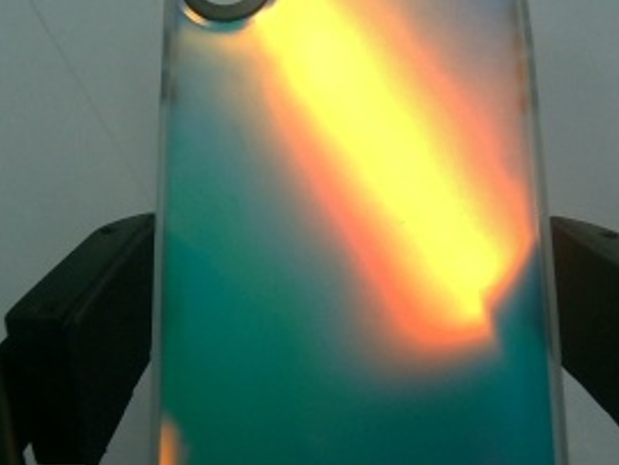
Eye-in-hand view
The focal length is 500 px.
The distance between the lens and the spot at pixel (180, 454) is 0.077 m.
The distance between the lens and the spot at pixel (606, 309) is 0.076 m.
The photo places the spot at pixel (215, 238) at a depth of 0.081 m.
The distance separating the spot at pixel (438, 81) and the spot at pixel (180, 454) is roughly 0.073 m.
